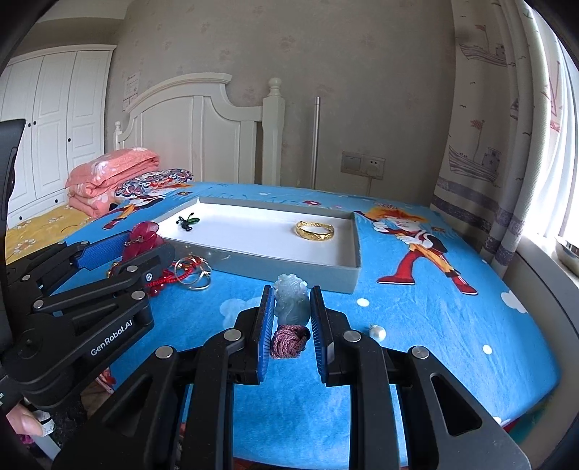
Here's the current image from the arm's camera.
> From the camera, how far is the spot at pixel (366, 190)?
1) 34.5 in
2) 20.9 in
1
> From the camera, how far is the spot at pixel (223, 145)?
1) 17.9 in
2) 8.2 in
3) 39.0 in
3
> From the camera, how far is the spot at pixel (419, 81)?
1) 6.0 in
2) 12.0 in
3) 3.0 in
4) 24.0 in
4
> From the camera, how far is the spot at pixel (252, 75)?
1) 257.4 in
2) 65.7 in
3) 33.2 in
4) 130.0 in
3
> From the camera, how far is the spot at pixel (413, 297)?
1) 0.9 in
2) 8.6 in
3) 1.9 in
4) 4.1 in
2
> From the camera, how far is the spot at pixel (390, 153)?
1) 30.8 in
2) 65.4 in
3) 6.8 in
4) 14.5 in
1
